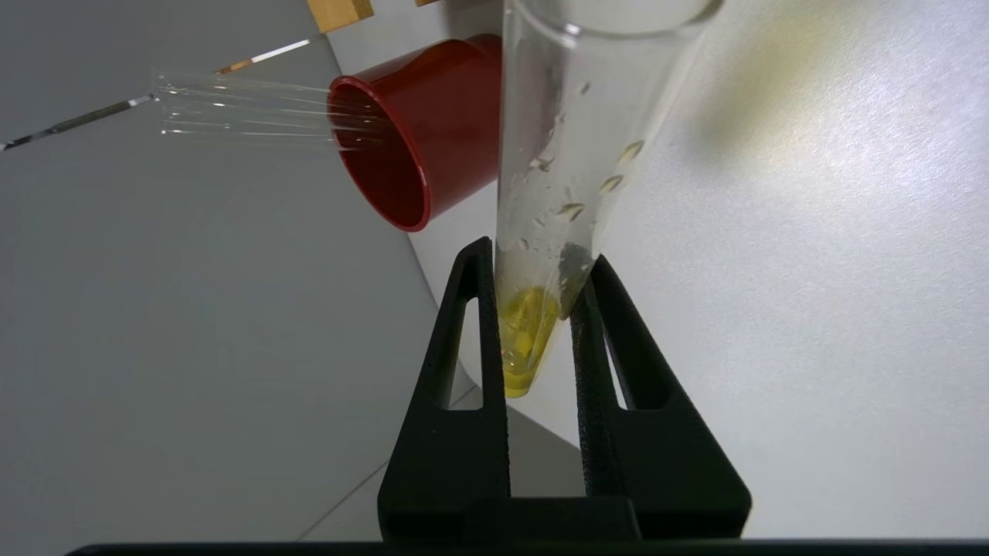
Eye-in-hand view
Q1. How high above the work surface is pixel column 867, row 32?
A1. It's 0 inches up.

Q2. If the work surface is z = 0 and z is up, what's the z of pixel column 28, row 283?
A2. It's 10 inches up.

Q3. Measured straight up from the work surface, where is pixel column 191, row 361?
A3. It's 9 inches up.

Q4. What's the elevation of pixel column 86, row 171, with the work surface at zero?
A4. Its height is 8 inches.

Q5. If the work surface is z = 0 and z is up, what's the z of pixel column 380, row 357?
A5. It's 3 inches up.

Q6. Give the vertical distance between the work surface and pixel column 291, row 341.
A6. It's 6 inches up.

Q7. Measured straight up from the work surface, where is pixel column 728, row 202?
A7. It's 0 inches up.

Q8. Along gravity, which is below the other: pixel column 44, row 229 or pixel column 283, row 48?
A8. It's pixel column 283, row 48.

